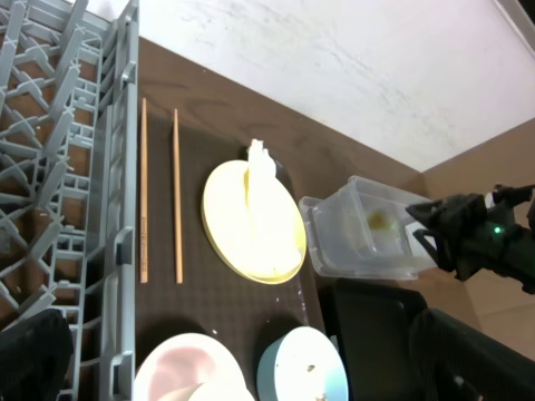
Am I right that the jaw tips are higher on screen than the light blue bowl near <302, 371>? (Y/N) Y
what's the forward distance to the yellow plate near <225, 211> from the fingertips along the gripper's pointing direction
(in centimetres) 36.5 cm
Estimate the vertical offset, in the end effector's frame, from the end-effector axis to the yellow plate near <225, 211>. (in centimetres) down by 15.7 cm
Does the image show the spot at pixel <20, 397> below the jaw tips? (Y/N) Y
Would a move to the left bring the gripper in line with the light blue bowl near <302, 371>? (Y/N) N
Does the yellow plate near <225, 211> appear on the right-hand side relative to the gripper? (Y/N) N
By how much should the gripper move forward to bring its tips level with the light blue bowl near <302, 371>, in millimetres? 243 mm
